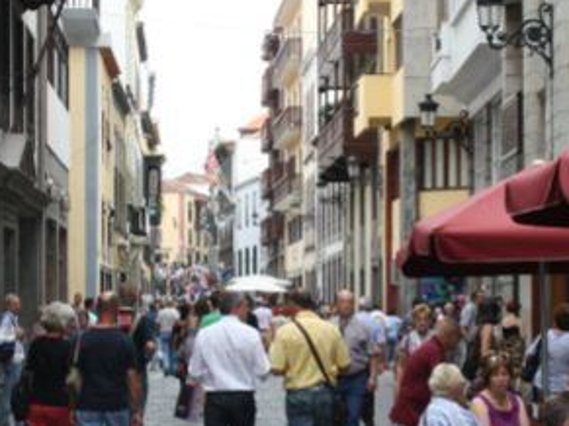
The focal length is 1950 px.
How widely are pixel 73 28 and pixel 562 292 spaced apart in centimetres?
2515

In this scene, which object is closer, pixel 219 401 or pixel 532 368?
pixel 219 401

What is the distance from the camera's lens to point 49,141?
36.0 m

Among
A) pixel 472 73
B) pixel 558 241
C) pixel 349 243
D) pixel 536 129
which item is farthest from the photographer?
pixel 349 243

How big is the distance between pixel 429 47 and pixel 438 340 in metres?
26.9

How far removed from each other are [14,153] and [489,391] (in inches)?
647

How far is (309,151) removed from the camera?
76266 mm

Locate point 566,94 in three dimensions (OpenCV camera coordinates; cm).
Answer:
(384, -162, 2658)

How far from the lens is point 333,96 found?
6102 centimetres

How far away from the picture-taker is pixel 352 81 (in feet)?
176

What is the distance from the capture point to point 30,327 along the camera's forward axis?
109 ft

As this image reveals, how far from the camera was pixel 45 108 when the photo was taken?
111 ft

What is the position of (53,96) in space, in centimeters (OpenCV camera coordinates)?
(-430, -216, 3675)

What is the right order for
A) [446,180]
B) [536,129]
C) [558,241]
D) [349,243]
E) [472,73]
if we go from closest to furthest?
[558,241]
[536,129]
[472,73]
[446,180]
[349,243]

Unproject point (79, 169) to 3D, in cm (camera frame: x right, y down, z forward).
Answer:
(-596, -127, 5707)

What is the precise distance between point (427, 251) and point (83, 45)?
42.6 meters

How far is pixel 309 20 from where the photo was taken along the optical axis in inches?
2964

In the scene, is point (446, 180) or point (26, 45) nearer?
point (26, 45)

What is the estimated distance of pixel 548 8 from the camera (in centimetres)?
2653

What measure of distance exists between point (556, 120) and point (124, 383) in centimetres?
1264

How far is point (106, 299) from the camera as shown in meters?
15.5

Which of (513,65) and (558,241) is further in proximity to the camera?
(513,65)

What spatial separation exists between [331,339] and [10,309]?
32.8ft
